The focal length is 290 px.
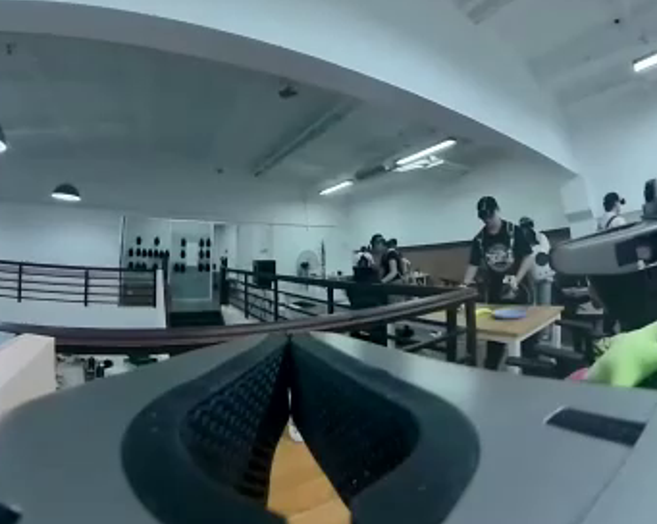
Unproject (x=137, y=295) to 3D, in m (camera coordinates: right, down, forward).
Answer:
(-3.858, 0.858, 5.322)

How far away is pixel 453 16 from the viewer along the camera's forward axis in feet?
6.544

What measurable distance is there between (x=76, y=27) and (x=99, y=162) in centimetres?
504.3

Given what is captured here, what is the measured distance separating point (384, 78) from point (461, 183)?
4581mm

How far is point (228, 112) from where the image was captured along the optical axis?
12.018 feet

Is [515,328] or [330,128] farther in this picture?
[330,128]

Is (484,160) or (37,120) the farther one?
(484,160)

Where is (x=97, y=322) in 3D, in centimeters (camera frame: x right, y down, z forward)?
(-420.2, 135.7, 452.0)

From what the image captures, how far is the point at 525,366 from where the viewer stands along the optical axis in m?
1.334

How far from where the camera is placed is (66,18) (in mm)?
562

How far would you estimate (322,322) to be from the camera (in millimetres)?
1186

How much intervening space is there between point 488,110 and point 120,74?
3866mm

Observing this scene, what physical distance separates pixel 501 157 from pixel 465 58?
3424mm

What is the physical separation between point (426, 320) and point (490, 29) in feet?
10.005

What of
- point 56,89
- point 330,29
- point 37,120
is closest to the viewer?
point 330,29

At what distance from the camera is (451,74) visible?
1.791 m

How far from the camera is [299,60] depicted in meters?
1.119

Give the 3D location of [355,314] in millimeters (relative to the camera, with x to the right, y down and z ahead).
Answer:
(117, 229, 1290)

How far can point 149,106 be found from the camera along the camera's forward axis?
315.2 centimetres

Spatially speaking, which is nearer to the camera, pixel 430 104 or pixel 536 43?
pixel 430 104

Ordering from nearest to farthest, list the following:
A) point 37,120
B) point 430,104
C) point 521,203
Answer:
point 430,104 < point 37,120 < point 521,203

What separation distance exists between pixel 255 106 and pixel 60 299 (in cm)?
525.6

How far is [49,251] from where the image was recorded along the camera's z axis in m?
4.166
